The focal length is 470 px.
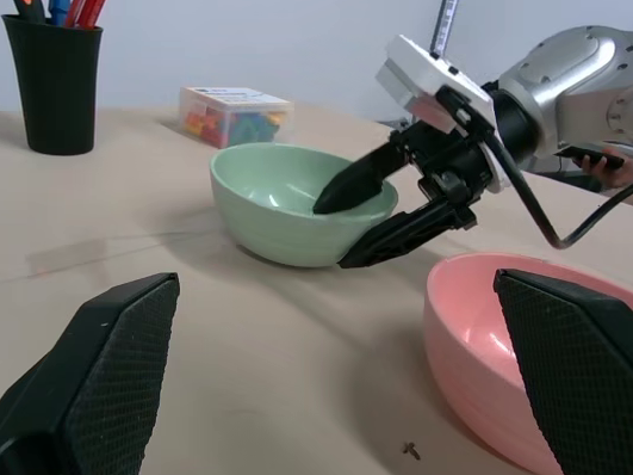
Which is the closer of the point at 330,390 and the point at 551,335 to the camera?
the point at 551,335

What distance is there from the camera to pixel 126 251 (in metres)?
0.33

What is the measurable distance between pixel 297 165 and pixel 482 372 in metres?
0.26

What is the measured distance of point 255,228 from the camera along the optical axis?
1.007 ft

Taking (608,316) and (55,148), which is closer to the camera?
(608,316)

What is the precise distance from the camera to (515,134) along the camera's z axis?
11.82 inches

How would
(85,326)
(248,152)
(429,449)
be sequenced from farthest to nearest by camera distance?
(248,152) > (429,449) > (85,326)

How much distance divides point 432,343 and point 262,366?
8.6 centimetres

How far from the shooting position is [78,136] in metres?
0.48

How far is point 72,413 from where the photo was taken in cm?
5.6

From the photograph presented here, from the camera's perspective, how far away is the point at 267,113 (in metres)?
0.62

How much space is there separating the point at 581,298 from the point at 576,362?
10mm

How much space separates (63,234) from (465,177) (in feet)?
0.91

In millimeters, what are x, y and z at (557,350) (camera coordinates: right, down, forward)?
(40, 19, 81)

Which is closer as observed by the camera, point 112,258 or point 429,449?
point 429,449

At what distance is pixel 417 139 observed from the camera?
30.0 cm

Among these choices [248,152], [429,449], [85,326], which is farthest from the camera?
[248,152]

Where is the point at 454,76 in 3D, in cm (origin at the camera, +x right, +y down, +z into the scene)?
(7.2, -8.4, 25.3)

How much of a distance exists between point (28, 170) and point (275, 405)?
36.0cm

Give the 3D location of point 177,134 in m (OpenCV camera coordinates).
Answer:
(-0.184, -0.136, 0.622)

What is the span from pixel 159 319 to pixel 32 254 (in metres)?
0.27

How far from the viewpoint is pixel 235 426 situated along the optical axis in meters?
0.20

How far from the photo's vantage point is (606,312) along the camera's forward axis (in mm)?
75
